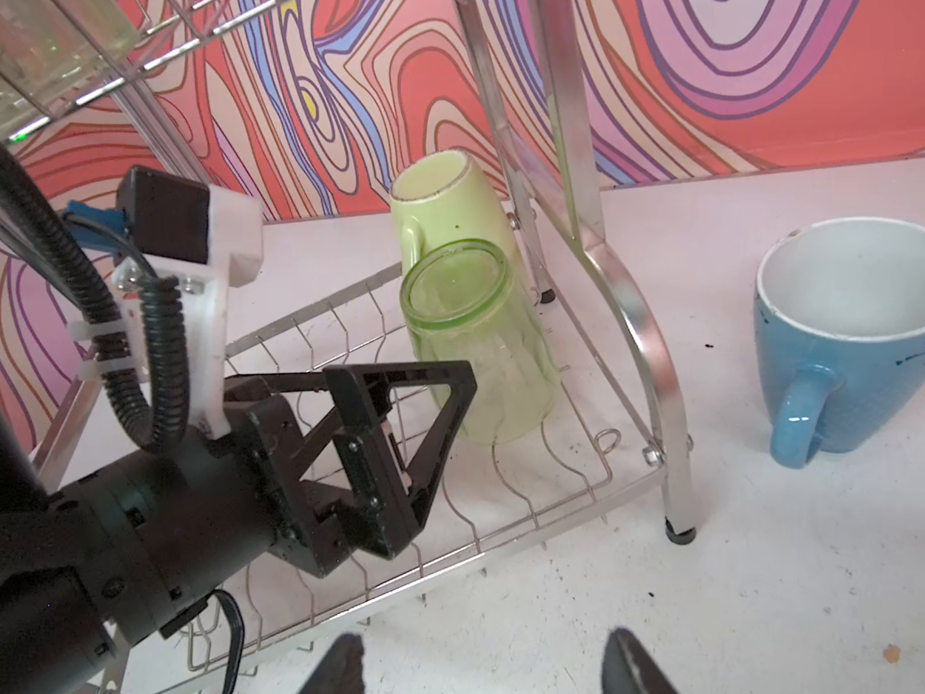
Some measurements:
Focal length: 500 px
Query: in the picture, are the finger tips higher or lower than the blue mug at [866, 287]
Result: Lower
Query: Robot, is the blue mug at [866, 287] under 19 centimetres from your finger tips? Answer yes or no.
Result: No
